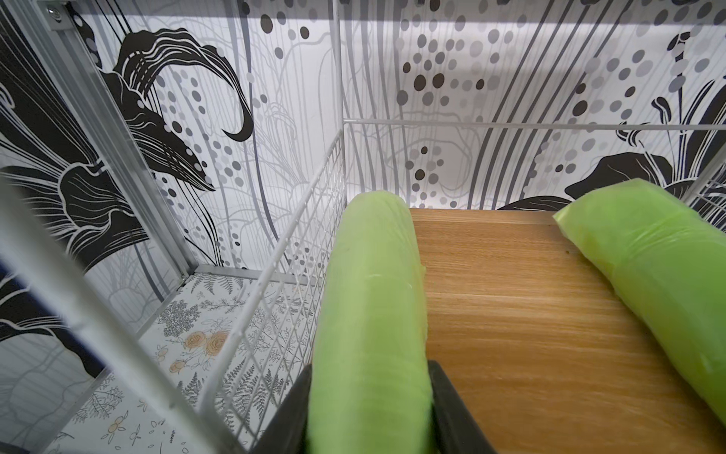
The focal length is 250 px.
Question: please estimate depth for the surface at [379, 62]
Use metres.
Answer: 0.304 m.

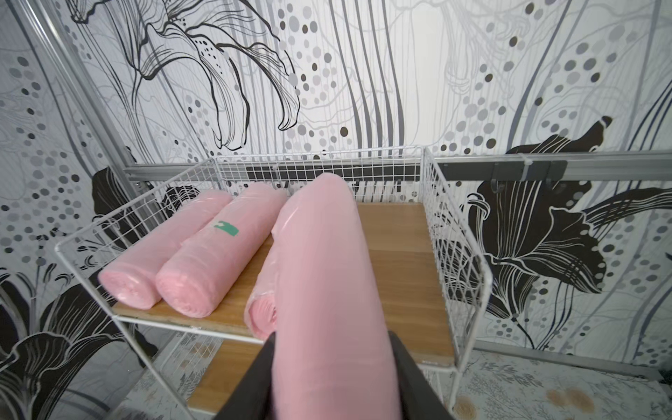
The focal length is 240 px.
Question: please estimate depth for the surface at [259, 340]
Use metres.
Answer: 0.183 m.

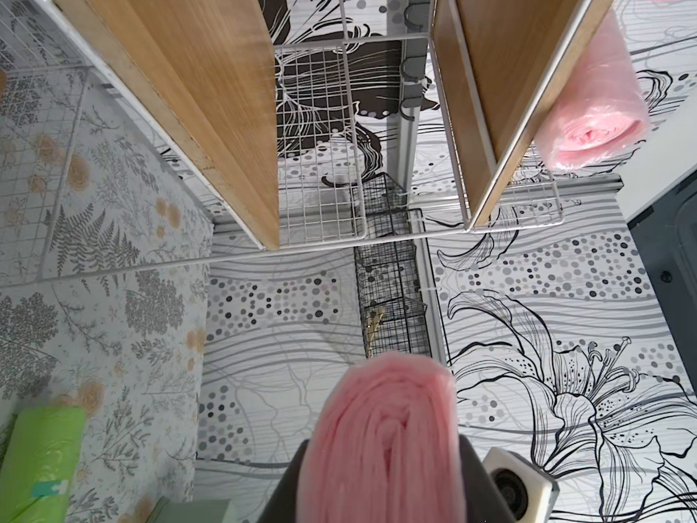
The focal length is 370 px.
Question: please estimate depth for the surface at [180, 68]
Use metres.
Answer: 0.158 m.

